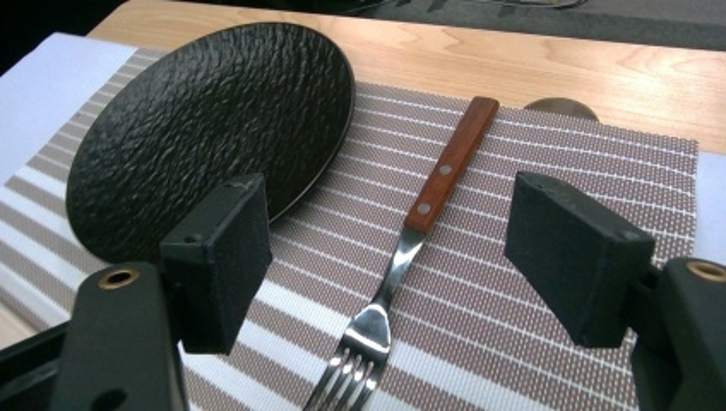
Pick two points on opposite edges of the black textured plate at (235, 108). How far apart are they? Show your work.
Actual size ≈ 20.6 cm
Edge pixels: (67, 186), (354, 88)
Size in pixels = √((354 - 67)² + (186 - 88)²) = 303 px
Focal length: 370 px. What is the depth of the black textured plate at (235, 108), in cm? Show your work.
Distance = focal length × actual size / size in pixels = 370 × 20.6 / 303 = 25.2 cm
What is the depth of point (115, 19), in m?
0.46
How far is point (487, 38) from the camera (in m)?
0.29
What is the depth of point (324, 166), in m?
0.20
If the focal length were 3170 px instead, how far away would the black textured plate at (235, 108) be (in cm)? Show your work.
Distance = focal length × actual size / size in pixels = 3170 × 20.6 / 303 = 215.5 cm
